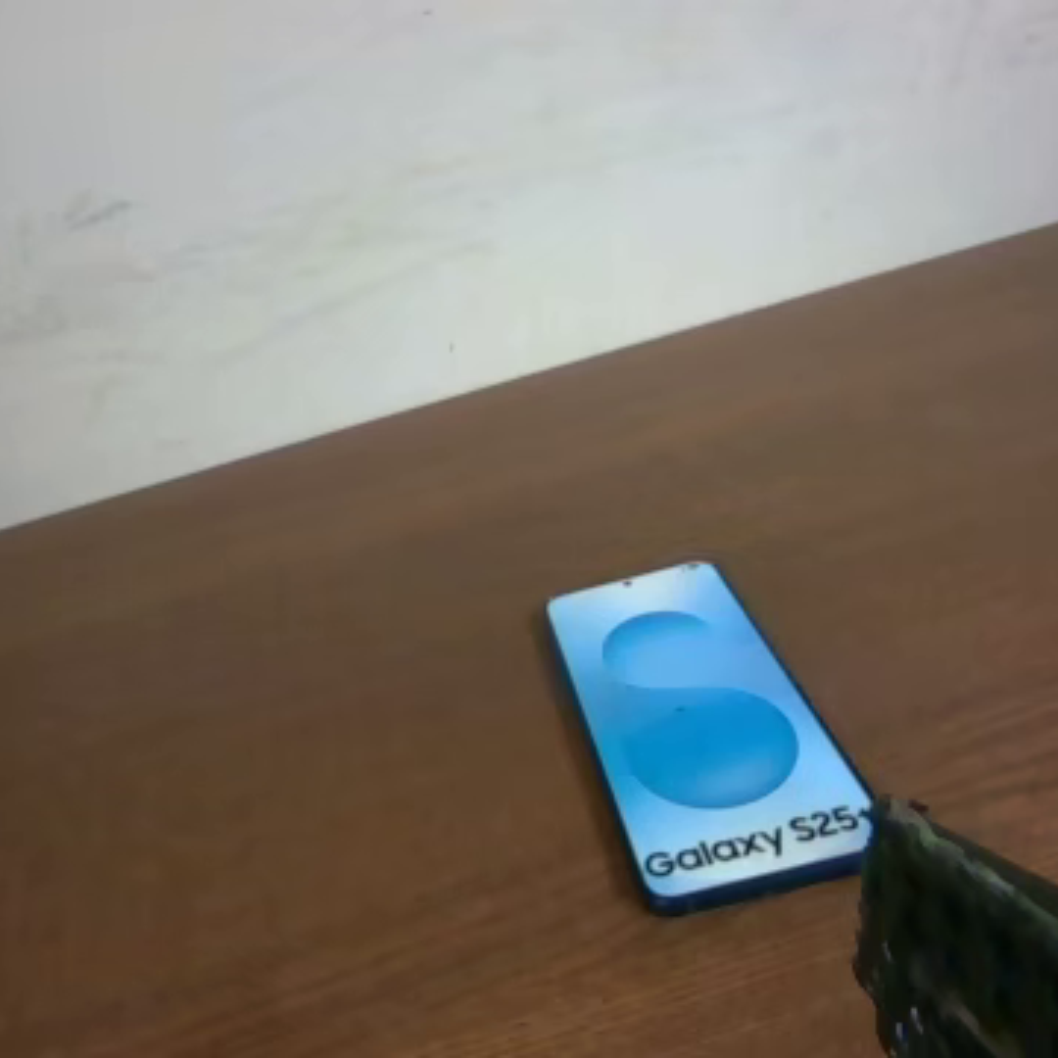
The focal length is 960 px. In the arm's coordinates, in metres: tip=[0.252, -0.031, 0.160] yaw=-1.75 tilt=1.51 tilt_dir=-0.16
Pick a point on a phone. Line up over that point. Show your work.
Phone: at (739, 789)
Spot straight below the gripper: below the picture
Offset right in the picture ≈ 0.068 m
Offset up in the picture ≈ 0.156 m
Picture right, in the arm's axes = (cos(yaw), sin(yaw)) = (cos(-1.75), sin(-1.75)) = (-0.178, -0.984)
Picture up, in the arm's axes = (-sin(yaw), cos(yaw)) = (0.984, -0.178)
Move = offset right · picture right + offset up · picture up = 0.068 · (-0.178, -0.984) + 0.156 · (0.984, -0.178) = (0.141, -0.095) m
Target = tip + move = (0.252, -0.031) + (0.141, -0.095) = (0.393, -0.126) m
Length of the move = √(0.141² + (-0.095)²) = 0.170 m
Lined up before moving (within 0.02 m)? 0.170 ≥ 0.02, so no
